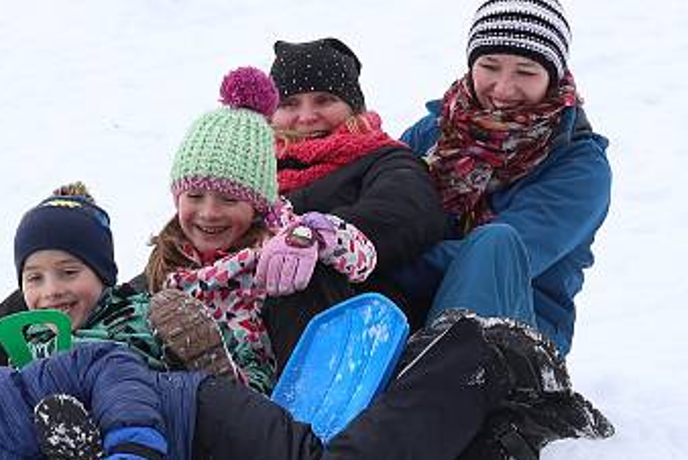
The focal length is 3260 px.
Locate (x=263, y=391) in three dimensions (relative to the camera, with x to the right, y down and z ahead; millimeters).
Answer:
(-195, 392, 7890)

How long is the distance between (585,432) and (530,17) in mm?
1550

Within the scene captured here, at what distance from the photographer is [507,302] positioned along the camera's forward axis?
313 inches

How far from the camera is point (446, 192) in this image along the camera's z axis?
8983 millimetres

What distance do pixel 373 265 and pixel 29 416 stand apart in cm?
147

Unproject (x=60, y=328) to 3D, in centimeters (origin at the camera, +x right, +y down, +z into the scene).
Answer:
(-65, 23, 748)

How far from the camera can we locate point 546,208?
866 centimetres

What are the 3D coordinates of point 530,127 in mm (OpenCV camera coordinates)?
(493, -272, 8674)

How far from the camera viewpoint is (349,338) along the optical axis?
7.58 m

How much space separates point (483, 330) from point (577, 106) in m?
1.97

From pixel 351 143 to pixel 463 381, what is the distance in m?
2.02

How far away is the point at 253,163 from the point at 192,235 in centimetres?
27

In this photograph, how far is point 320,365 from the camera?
7667mm

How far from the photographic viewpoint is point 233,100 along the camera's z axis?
925 centimetres

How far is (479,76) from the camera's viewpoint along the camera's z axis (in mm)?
8703

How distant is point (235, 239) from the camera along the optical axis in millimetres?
8114

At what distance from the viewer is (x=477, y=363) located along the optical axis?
22.8 ft
